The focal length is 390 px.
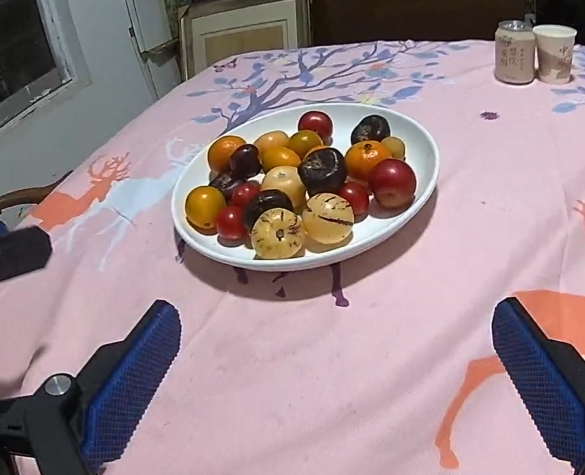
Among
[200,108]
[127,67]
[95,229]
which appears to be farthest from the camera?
[127,67]

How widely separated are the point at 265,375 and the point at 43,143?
1413mm

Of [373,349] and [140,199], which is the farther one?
[140,199]

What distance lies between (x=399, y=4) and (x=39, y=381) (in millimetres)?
1502

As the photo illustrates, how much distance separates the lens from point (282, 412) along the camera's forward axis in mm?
222

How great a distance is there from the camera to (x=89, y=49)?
1290 millimetres

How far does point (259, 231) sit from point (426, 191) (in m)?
0.13

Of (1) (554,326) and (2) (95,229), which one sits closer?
(1) (554,326)

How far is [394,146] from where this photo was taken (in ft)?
1.18

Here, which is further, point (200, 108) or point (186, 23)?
point (186, 23)

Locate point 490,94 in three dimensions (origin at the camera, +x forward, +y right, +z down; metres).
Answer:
(0.480, 0.280, -0.201)

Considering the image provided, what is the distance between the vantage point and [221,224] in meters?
0.33

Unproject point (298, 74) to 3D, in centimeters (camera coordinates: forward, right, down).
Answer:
(67.5, 0.6, -29.8)

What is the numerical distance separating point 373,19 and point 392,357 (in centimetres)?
141.2

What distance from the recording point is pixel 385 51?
665 millimetres

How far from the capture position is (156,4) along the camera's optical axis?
1495 millimetres

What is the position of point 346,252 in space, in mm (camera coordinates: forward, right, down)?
(269, 37, 10)

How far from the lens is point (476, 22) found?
1.15 m

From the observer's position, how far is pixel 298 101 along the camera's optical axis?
1.823 feet

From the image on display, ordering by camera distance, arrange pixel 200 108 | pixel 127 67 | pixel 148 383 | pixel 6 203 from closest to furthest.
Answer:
pixel 148 383 → pixel 200 108 → pixel 6 203 → pixel 127 67

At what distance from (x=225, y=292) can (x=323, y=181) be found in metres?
0.12

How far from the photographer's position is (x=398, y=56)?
634mm

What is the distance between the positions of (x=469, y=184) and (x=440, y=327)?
0.541 ft
